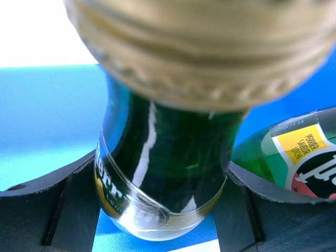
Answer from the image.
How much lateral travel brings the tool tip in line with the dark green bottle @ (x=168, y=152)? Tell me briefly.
Maybe 7 millimeters right.
